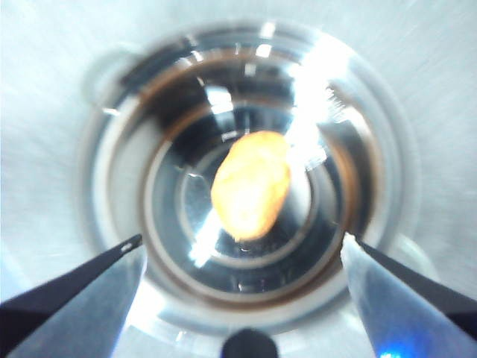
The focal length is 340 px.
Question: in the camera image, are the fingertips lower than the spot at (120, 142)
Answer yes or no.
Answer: Yes.

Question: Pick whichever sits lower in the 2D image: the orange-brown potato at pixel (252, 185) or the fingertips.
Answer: The fingertips.

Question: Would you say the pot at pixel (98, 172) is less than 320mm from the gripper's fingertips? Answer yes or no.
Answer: Yes.

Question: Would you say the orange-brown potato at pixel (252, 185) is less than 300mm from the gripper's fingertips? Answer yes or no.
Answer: Yes.

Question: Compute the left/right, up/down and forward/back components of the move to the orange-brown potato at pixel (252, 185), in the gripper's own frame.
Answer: Right by 6mm, down by 26mm and forward by 123mm.

